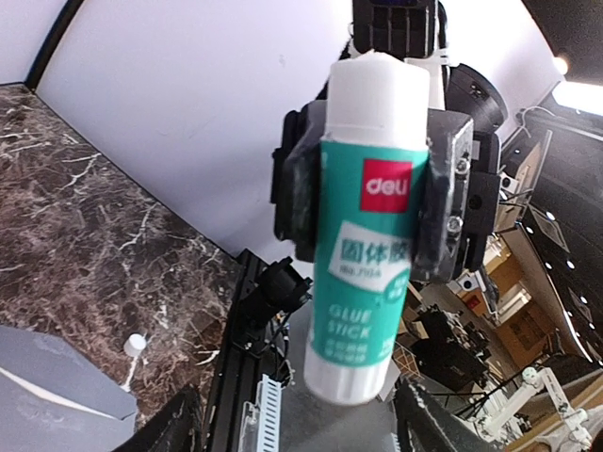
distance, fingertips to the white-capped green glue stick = 8 centimeters
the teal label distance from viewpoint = 6 centimeters
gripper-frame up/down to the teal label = 7 centimeters up
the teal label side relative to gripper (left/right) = right
